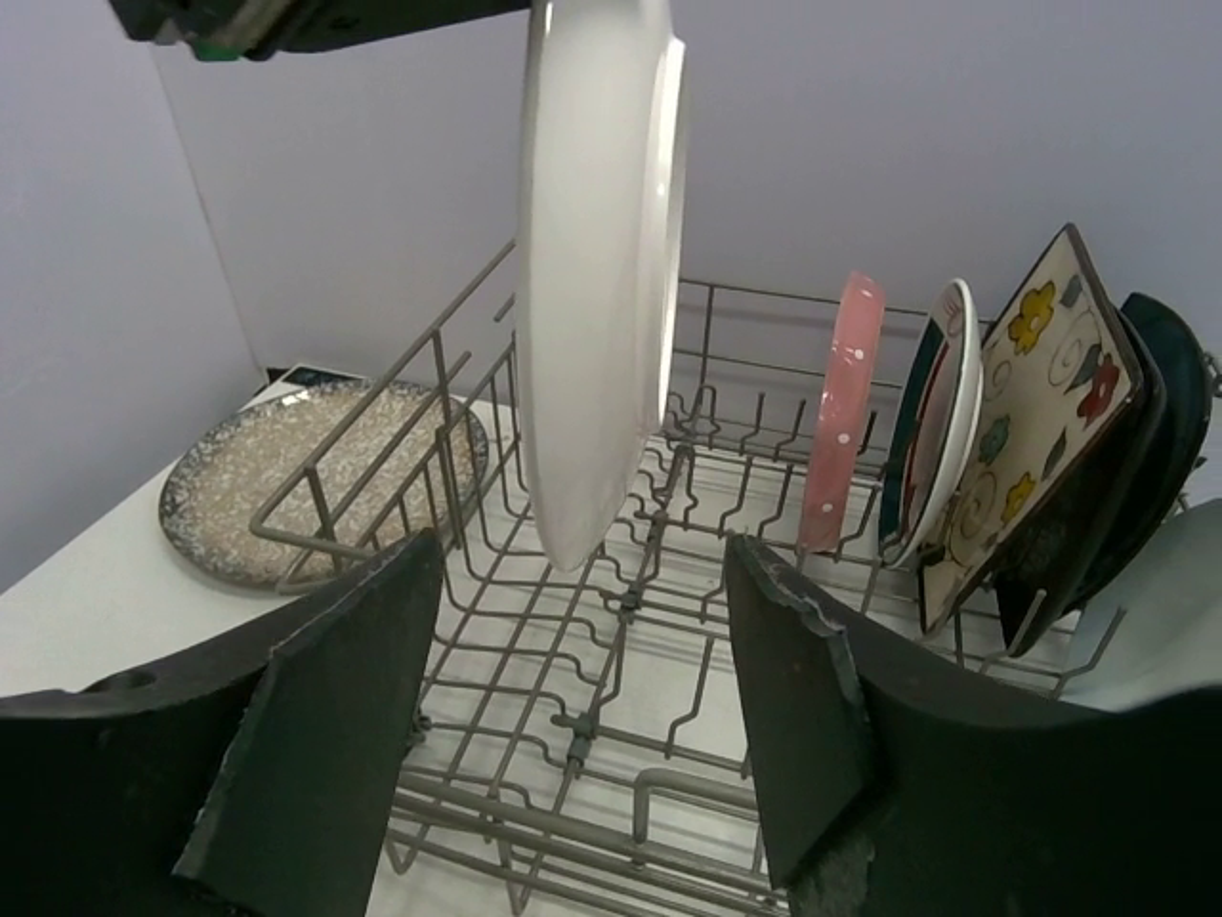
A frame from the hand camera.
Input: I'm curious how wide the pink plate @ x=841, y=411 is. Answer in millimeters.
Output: 30mm
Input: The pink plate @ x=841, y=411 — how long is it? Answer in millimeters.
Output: 177mm
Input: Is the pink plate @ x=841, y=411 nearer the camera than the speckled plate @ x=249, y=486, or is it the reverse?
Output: The pink plate
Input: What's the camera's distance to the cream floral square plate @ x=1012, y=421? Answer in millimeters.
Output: 486mm
